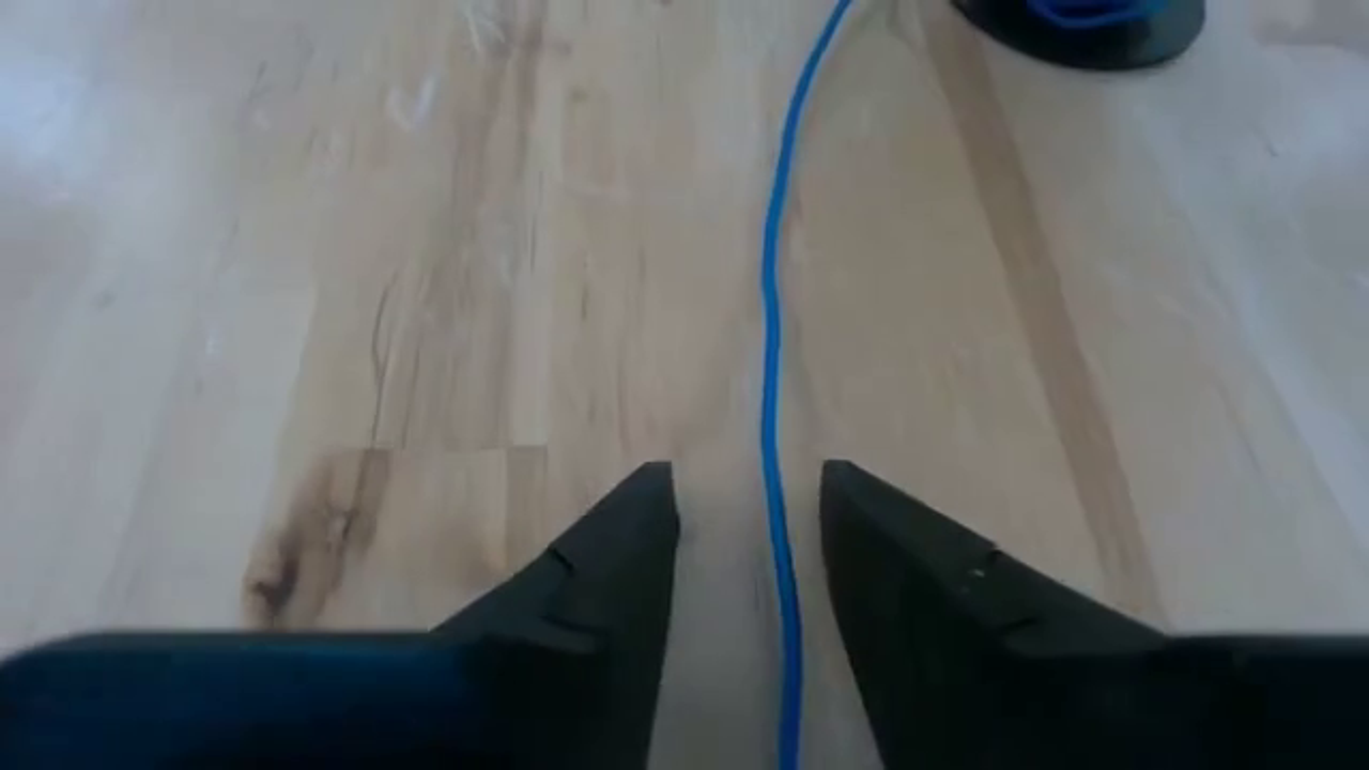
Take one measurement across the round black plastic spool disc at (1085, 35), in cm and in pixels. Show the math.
Actual size ≈ 5.0 cm
Endpoints: (991, 35), (1196, 35)
Size in pixels = 1196 − 991 = 205 px
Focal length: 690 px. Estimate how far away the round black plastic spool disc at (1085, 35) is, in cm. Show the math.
Depth = focal length × actual size ÷ size in pixels = 690 × 5.0 ÷ 205 = 16.8 cm
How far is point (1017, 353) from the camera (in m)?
0.119
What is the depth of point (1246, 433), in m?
0.114
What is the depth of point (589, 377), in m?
0.115
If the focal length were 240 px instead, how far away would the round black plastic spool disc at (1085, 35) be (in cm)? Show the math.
Depth = focal length × actual size ÷ size in pixels = 240 × 5.0 ÷ 205 = 5.9 cm
